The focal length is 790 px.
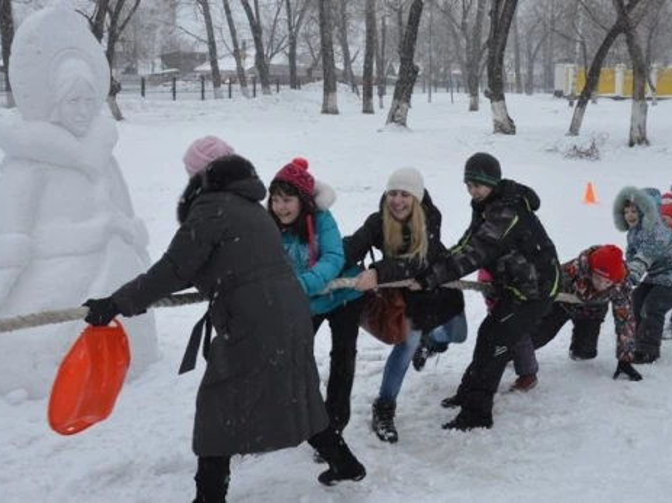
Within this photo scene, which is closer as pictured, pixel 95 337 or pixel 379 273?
pixel 95 337

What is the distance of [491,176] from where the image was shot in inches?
167

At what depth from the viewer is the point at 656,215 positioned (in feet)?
17.7

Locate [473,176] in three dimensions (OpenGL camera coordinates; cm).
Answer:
(75, 41, -426)

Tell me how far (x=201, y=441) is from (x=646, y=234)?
3.65 m

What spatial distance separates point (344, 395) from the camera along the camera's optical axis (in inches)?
159

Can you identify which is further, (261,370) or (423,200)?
(423,200)

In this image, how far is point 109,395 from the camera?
3.34m

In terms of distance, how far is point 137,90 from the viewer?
43.4 m

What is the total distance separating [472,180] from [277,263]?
152cm

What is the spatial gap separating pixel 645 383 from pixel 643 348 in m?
0.48

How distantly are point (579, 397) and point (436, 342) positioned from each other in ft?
3.15

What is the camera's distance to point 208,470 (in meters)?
3.27

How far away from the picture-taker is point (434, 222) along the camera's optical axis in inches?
171

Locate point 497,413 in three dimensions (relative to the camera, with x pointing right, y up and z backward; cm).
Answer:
(96, -97, -466)

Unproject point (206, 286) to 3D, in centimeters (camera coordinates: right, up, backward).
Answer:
(-51, -14, -314)

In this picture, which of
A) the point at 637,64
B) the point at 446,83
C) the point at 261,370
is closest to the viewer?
the point at 261,370

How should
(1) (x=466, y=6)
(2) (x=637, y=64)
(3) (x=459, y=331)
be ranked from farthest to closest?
(1) (x=466, y=6) → (2) (x=637, y=64) → (3) (x=459, y=331)

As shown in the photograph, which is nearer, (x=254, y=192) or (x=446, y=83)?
(x=254, y=192)

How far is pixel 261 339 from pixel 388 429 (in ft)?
4.77

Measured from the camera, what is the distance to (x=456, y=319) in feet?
15.5

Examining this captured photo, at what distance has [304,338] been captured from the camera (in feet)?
10.7

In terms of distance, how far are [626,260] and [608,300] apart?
0.45 meters
